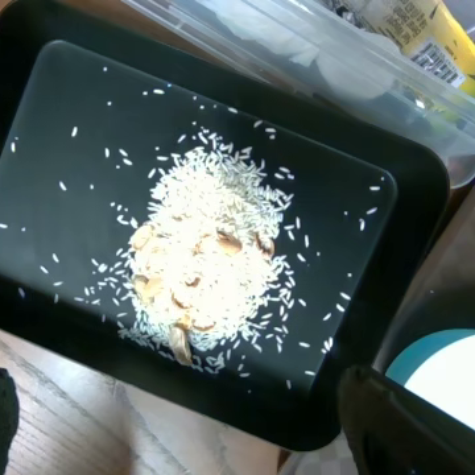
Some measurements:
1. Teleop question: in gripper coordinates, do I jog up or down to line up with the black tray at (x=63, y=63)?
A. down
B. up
B. up
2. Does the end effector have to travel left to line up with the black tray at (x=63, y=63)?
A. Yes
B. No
A. Yes
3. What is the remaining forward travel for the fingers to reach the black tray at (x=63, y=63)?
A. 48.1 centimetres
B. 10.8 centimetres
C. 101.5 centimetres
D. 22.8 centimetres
D. 22.8 centimetres
